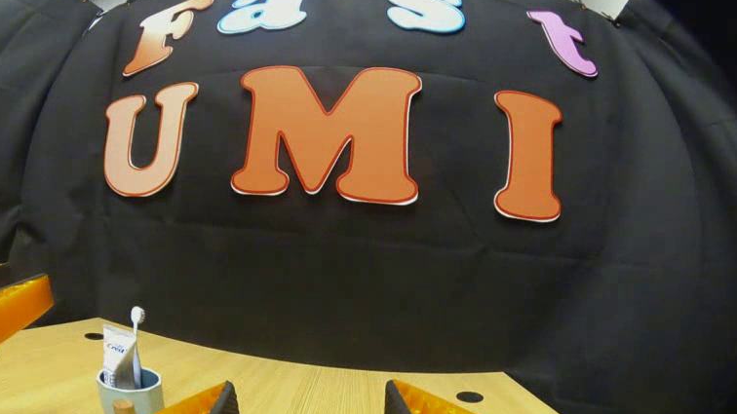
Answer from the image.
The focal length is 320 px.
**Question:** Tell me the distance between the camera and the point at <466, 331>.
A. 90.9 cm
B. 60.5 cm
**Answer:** B

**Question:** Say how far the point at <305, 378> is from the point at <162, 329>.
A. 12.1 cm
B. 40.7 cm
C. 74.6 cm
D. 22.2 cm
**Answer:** B

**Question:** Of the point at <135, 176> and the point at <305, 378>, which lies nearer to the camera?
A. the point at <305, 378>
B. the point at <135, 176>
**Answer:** A

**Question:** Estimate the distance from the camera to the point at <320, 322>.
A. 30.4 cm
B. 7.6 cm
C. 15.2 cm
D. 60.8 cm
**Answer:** D

